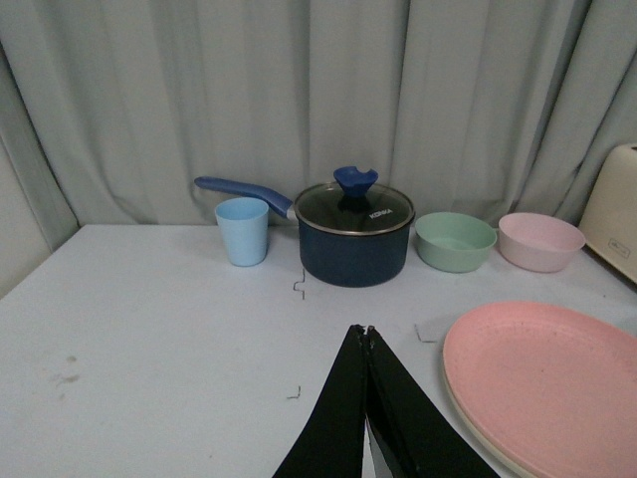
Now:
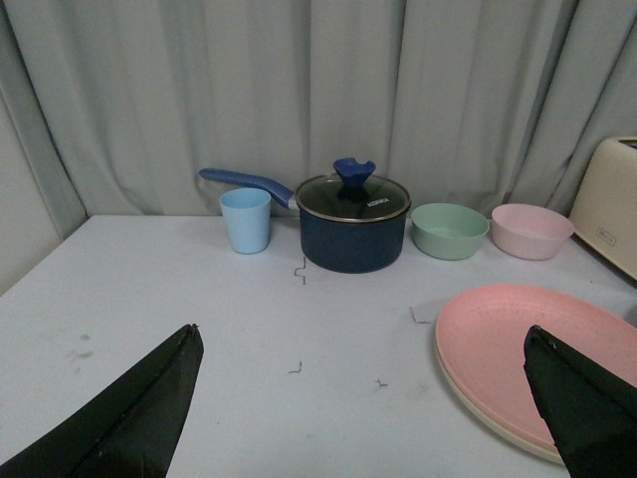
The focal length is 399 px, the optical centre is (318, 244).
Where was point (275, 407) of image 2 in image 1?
[272, 438]
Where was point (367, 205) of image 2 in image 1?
[369, 217]
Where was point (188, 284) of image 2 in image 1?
[182, 299]
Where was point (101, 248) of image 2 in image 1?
[92, 260]
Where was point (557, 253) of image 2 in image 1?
[568, 265]
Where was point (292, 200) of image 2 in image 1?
[290, 210]
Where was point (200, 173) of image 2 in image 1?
[195, 182]
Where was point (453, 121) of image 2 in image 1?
[458, 128]
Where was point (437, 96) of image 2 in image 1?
[442, 101]
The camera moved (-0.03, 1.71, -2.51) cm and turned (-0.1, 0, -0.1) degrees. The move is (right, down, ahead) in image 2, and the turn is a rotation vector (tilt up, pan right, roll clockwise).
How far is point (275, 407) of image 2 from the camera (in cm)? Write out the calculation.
Same point in image 1: (272, 438)
Lens distortion: small
Corrected for the turn = (272, 438) rotated by (0.1, 0, 0.1) degrees = (272, 437)
Parallax in y = 437 − 407 = 30 px
Pixels from centre = 437 − 244 = 193 px
Depth = (focal length × move down − pixels from centre × move ahead) / parallax = (399 × 1.71 − 193 × (-2.51)) / 30 = (682.29 − (-484.43)) / 30 = 1166.72 / 30 = 38.9 cm
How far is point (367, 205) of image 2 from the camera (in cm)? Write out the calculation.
Same point in image 1: (369, 217)
Lens distortion: small
Corrected for the turn = (369, 217) rotated by (0.1, 0, 0.1) degrees = (369, 216)
Parallax in y = 216 − 205 = 11 px
Pixels from centre = 216 − 244 = -28 px
Depth = (focal length × move down − pixels from centre × move ahead) / parallax = (399 × 1.71 − (-28) × (-2.51)) / 11 = (682.29 − 70.28) / 11 = 612.01 / 11 = 55.6 cm
